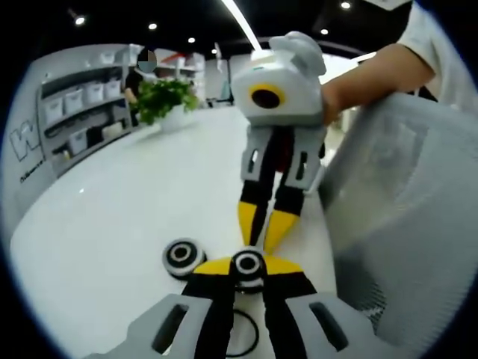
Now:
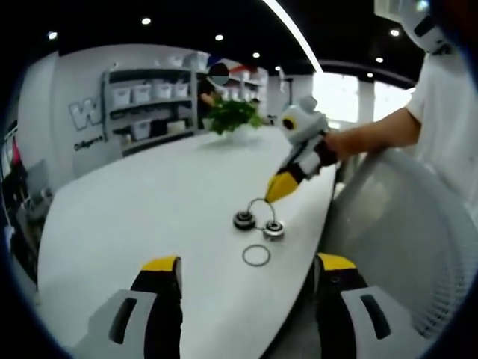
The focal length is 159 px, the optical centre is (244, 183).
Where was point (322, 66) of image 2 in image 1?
[261, 44]
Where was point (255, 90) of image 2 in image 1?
[192, 76]
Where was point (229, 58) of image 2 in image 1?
[163, 48]
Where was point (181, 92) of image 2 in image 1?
[114, 90]
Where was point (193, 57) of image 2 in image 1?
[124, 52]
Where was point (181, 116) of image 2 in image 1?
[117, 117]
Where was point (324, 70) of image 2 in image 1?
[263, 48]
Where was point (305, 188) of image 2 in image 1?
hidden
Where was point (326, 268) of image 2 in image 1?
on the gripper
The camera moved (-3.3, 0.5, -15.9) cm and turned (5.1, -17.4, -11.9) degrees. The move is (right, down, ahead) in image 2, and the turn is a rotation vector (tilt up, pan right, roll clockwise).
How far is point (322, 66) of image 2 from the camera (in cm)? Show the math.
Same point in image 1: (261, 44)
Lens distortion: too large to triangulate
Depth ≈ 357.1 cm
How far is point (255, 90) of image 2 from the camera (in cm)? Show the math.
Same point in image 1: (192, 76)
Lens distortion: too large to triangulate
Depth ≈ 383.0 cm
